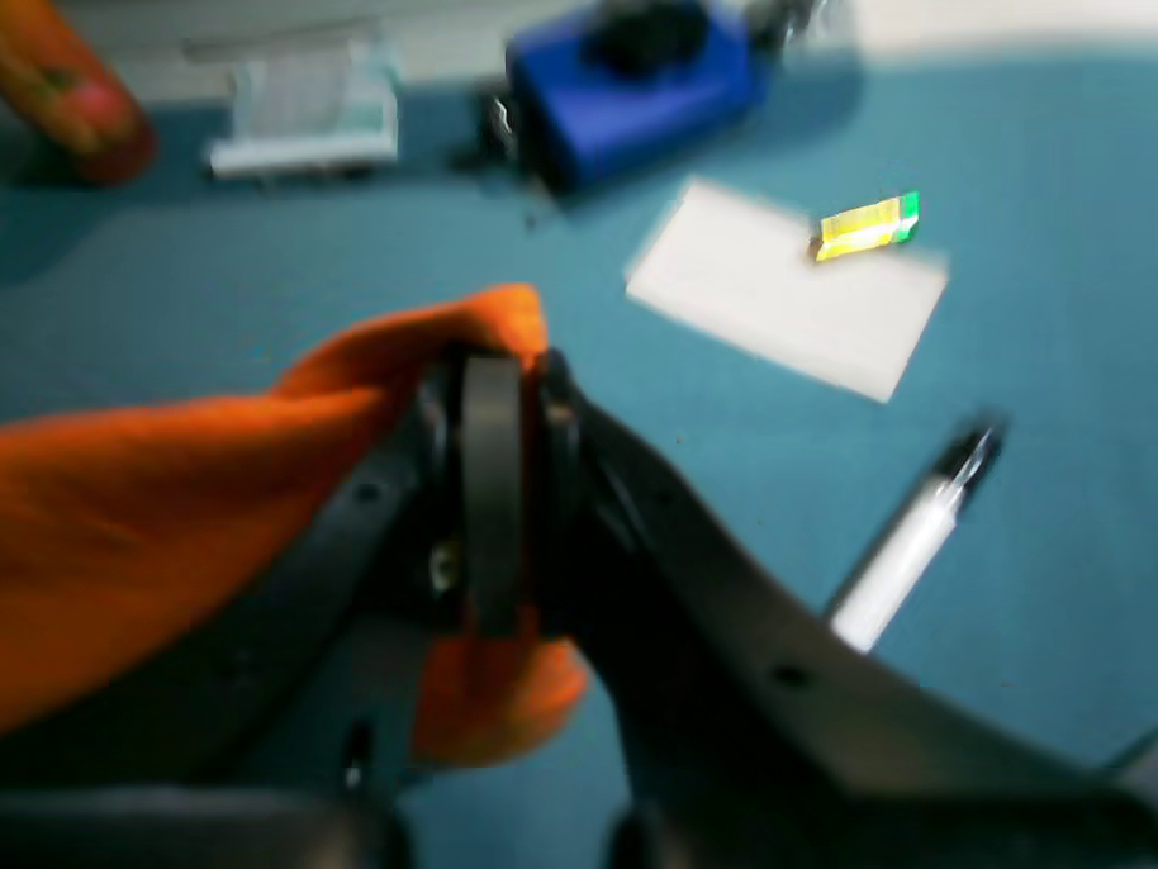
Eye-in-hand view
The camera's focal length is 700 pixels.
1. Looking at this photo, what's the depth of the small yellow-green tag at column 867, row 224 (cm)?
34.9 centimetres.
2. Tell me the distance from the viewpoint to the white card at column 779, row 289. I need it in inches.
13.7 inches.
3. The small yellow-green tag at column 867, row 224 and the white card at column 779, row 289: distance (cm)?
5.6 centimetres.
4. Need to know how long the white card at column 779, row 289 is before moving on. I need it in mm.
139 millimetres.
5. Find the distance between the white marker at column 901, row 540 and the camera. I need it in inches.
11.1 inches.
